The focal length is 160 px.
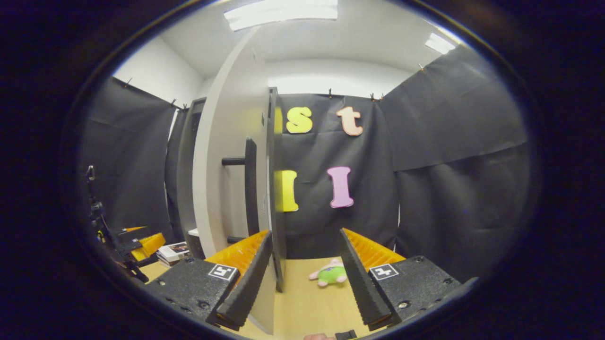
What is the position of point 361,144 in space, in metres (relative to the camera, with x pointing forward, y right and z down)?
(0.985, 0.404, -0.229)

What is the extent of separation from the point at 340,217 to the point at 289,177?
44.6 cm

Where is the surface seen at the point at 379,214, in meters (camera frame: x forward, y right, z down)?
(0.901, 0.509, 0.311)

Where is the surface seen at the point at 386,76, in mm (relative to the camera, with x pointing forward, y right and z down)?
(1123, 898, -1197)

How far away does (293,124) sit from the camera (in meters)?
1.043

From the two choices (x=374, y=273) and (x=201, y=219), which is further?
(x=201, y=219)

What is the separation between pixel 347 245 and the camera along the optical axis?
0.383 ft

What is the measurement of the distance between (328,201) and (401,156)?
1.955 feet

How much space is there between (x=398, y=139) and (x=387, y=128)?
0.551 feet

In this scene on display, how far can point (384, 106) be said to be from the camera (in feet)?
3.147

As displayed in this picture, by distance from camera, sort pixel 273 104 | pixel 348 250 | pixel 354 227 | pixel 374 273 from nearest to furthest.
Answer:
pixel 374 273 → pixel 348 250 → pixel 273 104 → pixel 354 227

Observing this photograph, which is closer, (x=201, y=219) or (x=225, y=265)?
(x=225, y=265)

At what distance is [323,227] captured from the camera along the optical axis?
3.056 feet

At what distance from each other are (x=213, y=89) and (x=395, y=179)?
1.085 metres

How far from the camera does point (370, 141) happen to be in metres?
0.989

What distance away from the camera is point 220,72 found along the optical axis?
0.471 ft

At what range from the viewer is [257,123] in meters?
0.349

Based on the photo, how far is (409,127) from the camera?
0.745 m

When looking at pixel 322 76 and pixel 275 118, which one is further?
pixel 322 76

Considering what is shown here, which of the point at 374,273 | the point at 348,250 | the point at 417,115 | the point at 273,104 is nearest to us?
the point at 374,273

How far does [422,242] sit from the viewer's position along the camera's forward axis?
590mm

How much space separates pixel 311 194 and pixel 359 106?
87.1cm

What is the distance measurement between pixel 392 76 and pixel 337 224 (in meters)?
1.771
